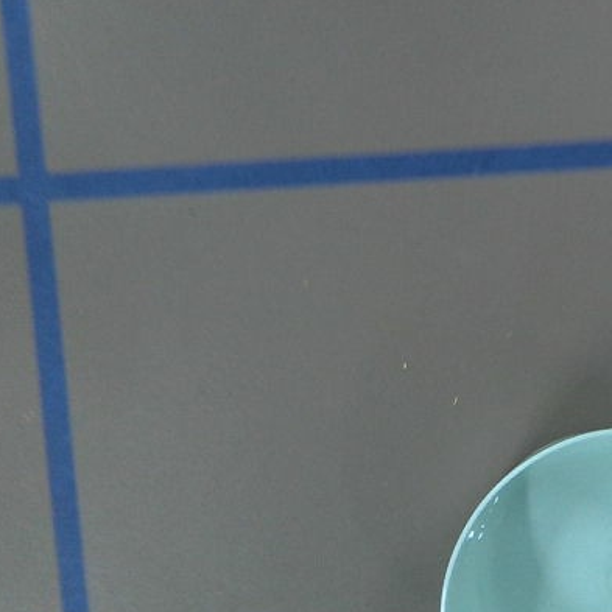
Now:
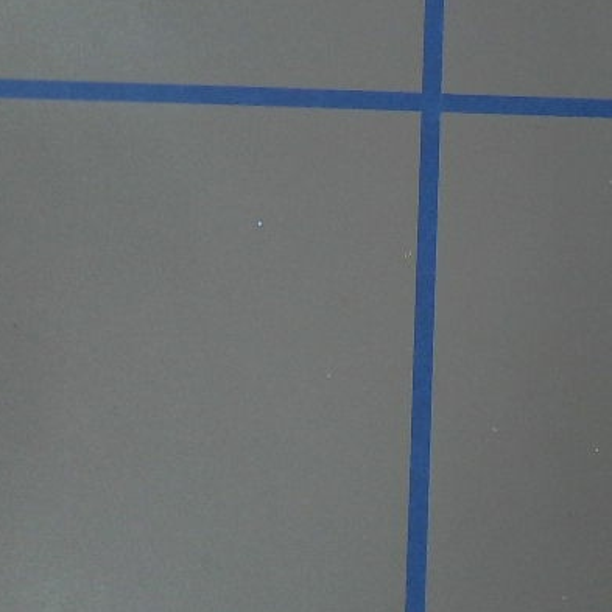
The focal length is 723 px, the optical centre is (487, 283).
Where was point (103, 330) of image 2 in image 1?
out of view
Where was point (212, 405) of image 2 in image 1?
out of view
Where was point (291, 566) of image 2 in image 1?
out of view
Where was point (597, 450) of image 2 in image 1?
out of view
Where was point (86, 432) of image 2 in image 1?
out of view
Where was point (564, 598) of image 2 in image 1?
out of view
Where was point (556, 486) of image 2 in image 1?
out of view
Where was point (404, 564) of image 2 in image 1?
out of view
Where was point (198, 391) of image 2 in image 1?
out of view
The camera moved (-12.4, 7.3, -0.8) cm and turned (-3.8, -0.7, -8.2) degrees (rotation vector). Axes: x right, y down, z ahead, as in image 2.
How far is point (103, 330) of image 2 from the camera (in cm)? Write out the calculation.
Same point in image 1: out of view, so can't triangulate
Estimated depth ~ 35.3 cm
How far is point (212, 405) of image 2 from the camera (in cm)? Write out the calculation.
Same point in image 1: out of view, so can't triangulate
Estimated depth ~ 35.6 cm
